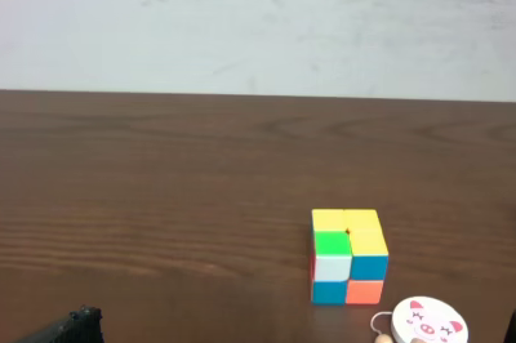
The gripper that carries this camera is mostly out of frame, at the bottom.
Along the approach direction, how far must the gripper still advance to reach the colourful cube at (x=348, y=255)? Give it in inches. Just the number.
6.2
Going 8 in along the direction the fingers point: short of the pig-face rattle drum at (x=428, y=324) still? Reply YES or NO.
NO
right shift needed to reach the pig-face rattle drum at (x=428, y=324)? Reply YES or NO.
YES
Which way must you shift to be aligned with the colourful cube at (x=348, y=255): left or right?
right
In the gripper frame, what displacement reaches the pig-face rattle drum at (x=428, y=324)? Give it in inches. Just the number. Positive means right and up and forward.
(3.4, -5.4, 5.5)
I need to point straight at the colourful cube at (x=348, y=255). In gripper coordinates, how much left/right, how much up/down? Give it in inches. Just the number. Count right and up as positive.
(1.3, -3.7)
